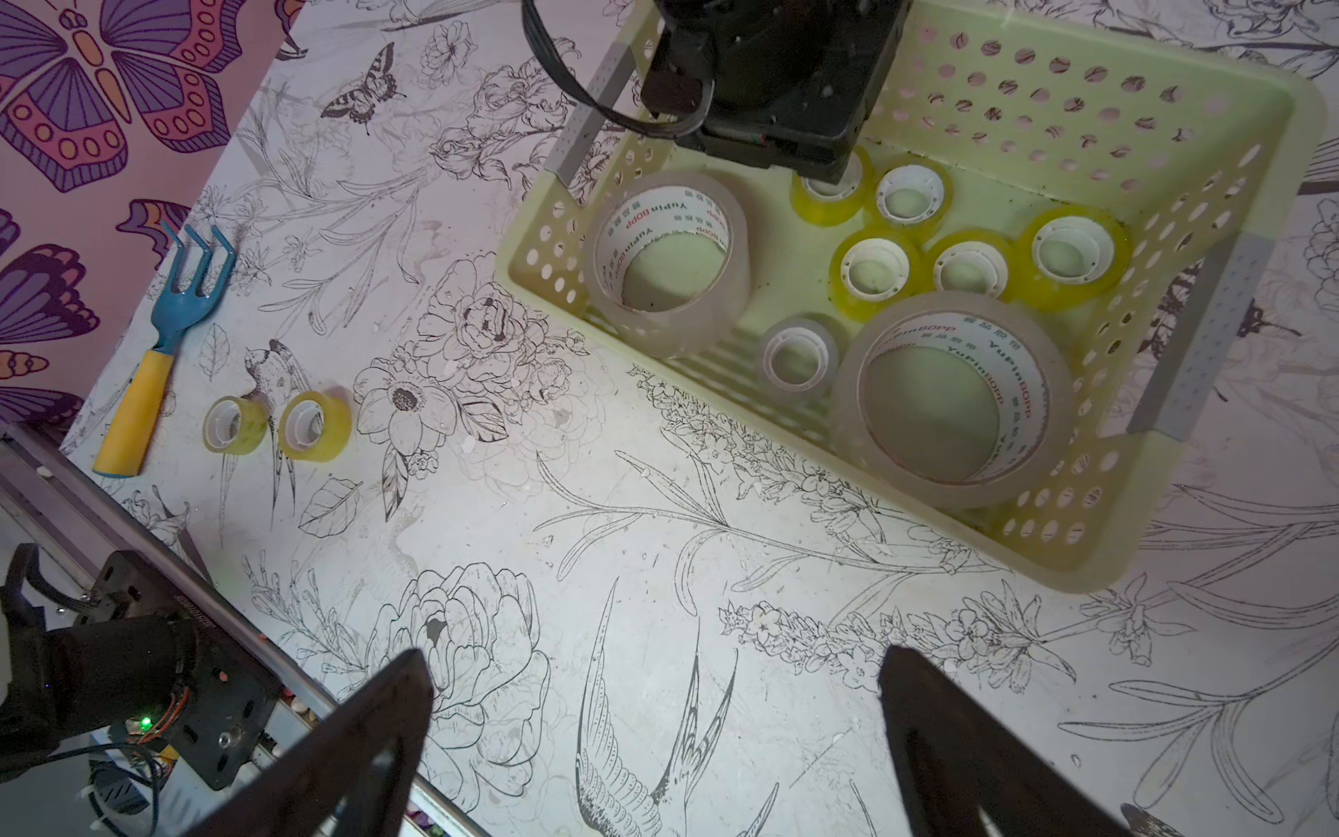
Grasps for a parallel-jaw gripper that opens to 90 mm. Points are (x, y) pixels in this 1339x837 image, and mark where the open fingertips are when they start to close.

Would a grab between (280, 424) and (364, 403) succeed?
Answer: Yes

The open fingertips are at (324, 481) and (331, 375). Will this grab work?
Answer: Yes

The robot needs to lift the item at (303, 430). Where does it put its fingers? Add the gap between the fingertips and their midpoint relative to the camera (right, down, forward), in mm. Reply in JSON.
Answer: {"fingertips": [[308, 477], [334, 382]], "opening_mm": 69, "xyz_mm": [-256, 12, 358]}

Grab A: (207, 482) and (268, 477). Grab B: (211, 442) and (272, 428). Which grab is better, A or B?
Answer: B

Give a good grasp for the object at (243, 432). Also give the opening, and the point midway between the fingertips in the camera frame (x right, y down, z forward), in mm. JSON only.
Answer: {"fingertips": [[229, 469], [252, 386]], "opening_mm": 63, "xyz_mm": [-334, 12, 378]}

